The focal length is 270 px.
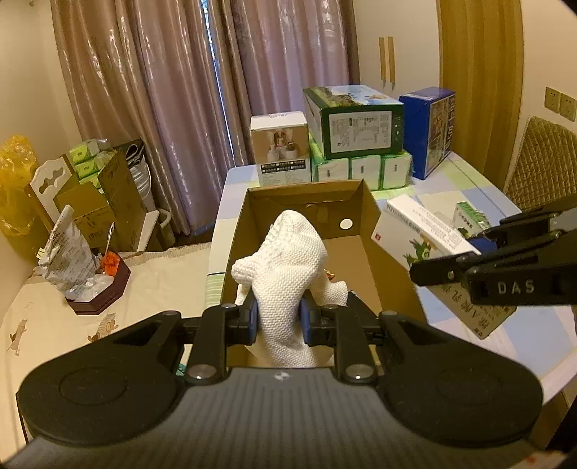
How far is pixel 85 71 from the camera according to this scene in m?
1.18

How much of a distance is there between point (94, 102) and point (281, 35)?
1273mm

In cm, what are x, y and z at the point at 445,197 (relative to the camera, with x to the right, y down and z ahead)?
(43.0, -8.1, 60.8)

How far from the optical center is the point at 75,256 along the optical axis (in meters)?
0.82

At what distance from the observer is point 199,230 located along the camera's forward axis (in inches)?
75.14

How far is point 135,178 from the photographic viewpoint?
52.45 inches

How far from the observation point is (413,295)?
264mm

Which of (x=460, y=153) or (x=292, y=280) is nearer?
(x=292, y=280)

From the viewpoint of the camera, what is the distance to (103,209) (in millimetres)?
938

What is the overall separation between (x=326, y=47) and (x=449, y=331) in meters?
1.58

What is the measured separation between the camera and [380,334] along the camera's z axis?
87 millimetres

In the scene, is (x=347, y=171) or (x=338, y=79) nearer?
(x=347, y=171)

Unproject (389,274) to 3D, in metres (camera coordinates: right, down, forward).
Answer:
(0.153, 0.064, 0.357)

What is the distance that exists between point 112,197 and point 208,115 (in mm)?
811

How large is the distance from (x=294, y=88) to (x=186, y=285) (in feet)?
3.99

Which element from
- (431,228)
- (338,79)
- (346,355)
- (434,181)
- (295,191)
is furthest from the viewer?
(338,79)

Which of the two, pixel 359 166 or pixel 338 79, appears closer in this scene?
pixel 359 166

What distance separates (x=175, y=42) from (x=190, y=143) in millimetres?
668

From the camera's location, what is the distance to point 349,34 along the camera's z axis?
124.0 centimetres

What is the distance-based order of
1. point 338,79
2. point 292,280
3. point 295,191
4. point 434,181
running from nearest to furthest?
point 292,280
point 295,191
point 434,181
point 338,79

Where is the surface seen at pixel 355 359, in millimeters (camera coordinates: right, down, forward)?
(20, 36, 65)

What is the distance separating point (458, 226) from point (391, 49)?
0.90 meters

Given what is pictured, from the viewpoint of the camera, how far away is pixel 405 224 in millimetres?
182
